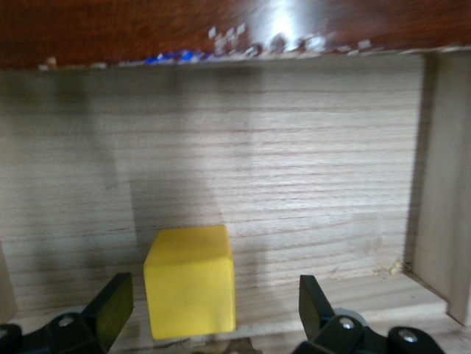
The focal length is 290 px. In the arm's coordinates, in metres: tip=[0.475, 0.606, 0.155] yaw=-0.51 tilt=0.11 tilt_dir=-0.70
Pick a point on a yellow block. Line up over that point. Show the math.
Yellow block: at (188, 265)
Going straight down, the gripper lands at: (218, 282)
Offset right in the picture ≈ -0.016 m
Offset up in the picture ≈ 0.014 m
Picture right, in the arm's axes = (cos(yaw), sin(yaw)) = (cos(-0.51), sin(-0.51)) = (0.873, -0.488)
Picture up, in the arm's axes = (-sin(yaw), cos(yaw)) = (0.488, 0.873)
Move = offset right · picture right + offset up · picture up = -0.016 · (0.873, -0.488) + 0.014 · (0.488, 0.873) = (-0.007, 0.020) m
New position = tip + move = (0.475, 0.606) + (-0.007, 0.020) = (0.468, 0.626) m
Distance to move = √((-0.007)² + 0.020²) = 0.021 m
Lined up already (within 0.02 m)? 0.021 ≥ 0.02, so no
